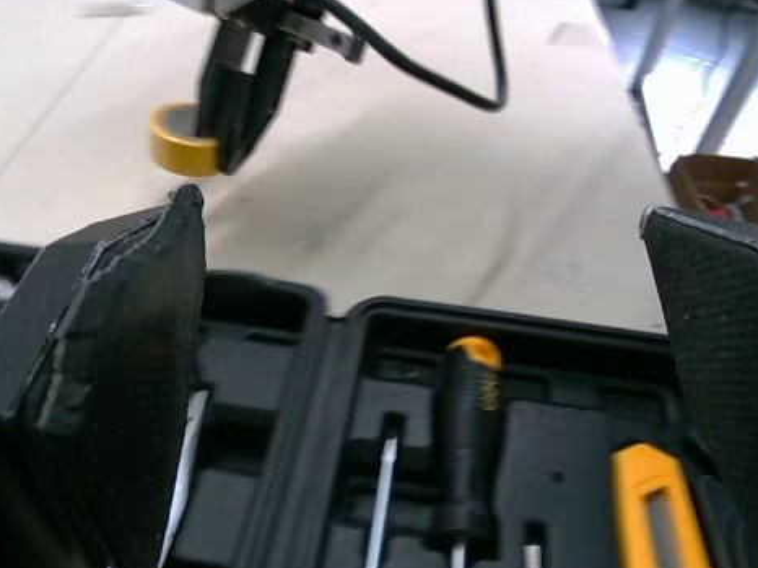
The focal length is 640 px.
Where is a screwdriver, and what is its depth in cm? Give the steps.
Position in the image: (469, 414)
Endpoints: (468, 337), (468, 546)
Apparent span = 546 − 337 = 209 px
Actual span ≈ 8.1 cm
Distance from the camera = focal length × actual span / apparent span = 640 × 8.1 / 209 = 24.8 cm
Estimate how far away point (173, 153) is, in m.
0.311
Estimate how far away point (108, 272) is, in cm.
6.6
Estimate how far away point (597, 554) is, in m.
0.211
